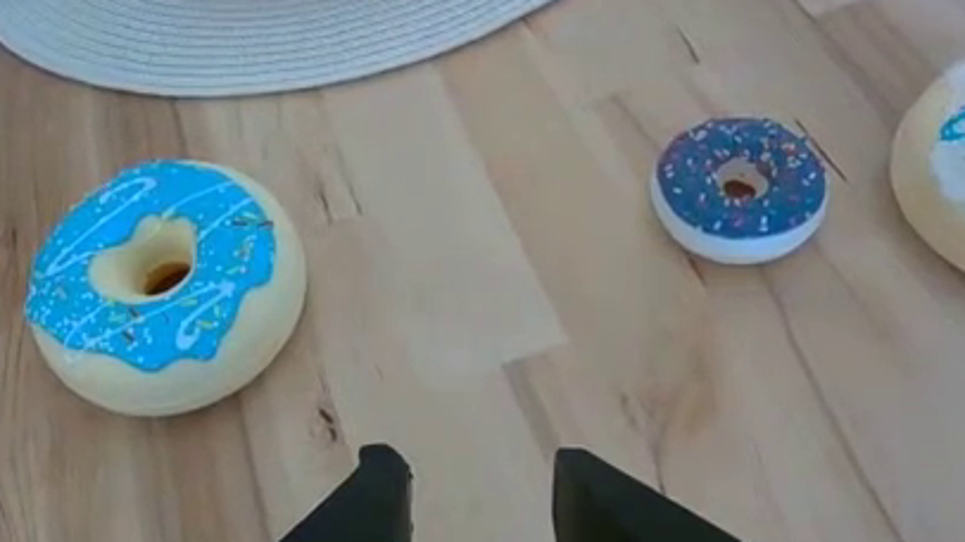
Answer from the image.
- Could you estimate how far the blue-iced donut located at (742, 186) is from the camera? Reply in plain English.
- From the lens, the blue-iced donut located at (742, 186) is about 22.5 centimetres away.
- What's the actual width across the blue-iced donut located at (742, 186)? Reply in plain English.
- The real-world width of the blue-iced donut located at (742, 186) is close to 4.7 centimetres.
